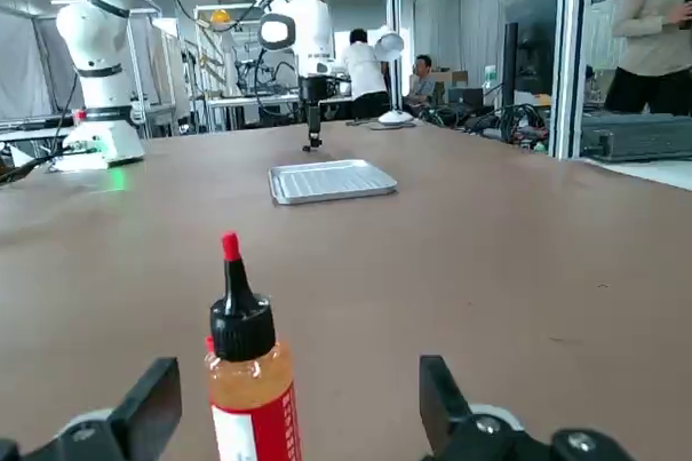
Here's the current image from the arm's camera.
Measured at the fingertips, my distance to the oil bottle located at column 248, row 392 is 22 mm.
